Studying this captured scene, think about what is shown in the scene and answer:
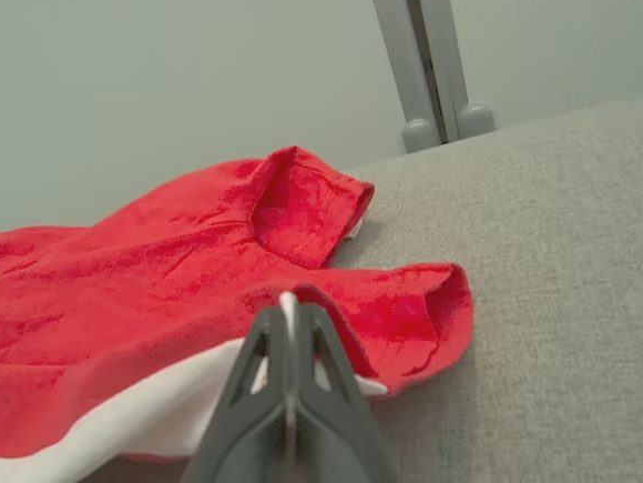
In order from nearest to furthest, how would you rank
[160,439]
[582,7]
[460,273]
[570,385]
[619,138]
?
[160,439] < [570,385] < [460,273] < [619,138] < [582,7]

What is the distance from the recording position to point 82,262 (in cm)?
23.5

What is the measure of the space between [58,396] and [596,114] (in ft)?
1.04

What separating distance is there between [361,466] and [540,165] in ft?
0.84

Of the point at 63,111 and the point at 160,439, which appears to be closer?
the point at 160,439

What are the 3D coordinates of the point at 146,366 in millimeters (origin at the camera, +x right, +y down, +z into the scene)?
(-58, 41, 174)

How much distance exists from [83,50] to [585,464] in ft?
2.50

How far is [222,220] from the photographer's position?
0.25m

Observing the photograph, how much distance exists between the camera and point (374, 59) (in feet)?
2.26

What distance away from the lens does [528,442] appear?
164mm

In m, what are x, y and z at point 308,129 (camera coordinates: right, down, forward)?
(-0.019, -0.149, 0.749)

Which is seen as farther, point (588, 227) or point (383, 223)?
point (383, 223)

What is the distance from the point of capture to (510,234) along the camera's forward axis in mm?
247

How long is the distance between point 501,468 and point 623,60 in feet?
2.06

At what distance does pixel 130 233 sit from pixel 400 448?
0.17 metres

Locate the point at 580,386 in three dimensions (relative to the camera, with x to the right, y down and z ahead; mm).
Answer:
(80, 45, 174)

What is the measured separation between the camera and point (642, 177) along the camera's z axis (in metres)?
0.25

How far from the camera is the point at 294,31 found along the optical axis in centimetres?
68.1

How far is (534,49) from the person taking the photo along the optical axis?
2.162 ft

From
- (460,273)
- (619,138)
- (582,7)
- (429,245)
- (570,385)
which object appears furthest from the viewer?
(582,7)

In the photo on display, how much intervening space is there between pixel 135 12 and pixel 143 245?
554 millimetres

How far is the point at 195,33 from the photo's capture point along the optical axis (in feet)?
2.28

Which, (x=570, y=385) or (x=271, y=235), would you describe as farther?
(x=271, y=235)
